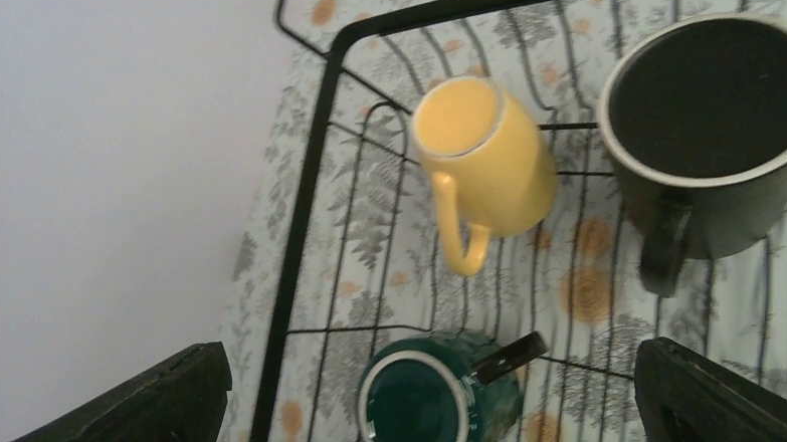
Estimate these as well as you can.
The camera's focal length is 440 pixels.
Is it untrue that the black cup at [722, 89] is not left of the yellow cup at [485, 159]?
no

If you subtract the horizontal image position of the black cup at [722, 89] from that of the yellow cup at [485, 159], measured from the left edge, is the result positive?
no

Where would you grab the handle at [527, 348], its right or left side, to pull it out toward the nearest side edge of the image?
right

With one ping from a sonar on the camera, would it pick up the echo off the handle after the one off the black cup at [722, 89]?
yes

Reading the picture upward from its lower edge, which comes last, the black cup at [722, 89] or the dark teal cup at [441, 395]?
the black cup

